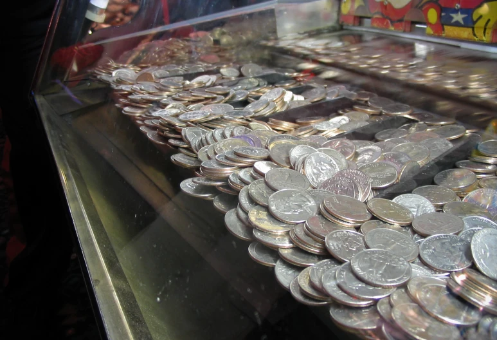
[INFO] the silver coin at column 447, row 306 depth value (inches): 6.8
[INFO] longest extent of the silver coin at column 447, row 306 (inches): 0.9
